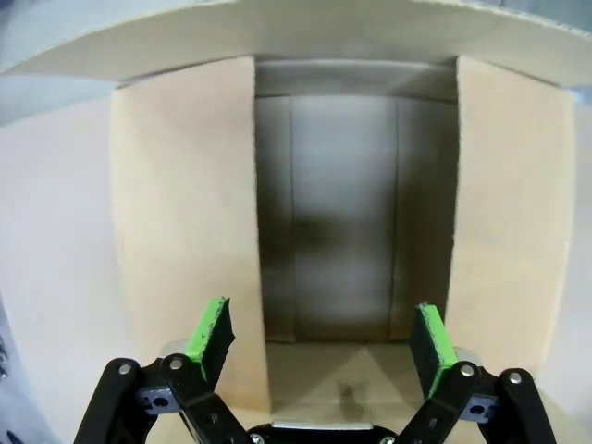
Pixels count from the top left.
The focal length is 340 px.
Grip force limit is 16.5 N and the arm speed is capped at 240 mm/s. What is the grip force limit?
The grip force limit is 16.5 N.
Give me the range from the camera to pixel column 444, row 127. (in centimetres) Number only.
28.8
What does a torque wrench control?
How tightly a fastener is turned
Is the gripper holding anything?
No, the gripper's fingers are open with nothing between them.
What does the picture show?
A black gripper with green-edged fingers is positioned over an open, empty-looking cardboard box on a pale surface.
When you look at this photo, can you tell me which of the two, pixel column 143, row 291 or the point at pixel column 342, row 213, is positioned farther away from the camera that took it?
point at pixel column 342, row 213
Give the depth of pixel column 435, row 384 relative to the camera. (in centimetres) Number only.
10.1
please estimate depth for pixel column 79, row 284
(in centimetres) Number only.
36.8
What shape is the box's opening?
The box's opening is roughly rectangular.
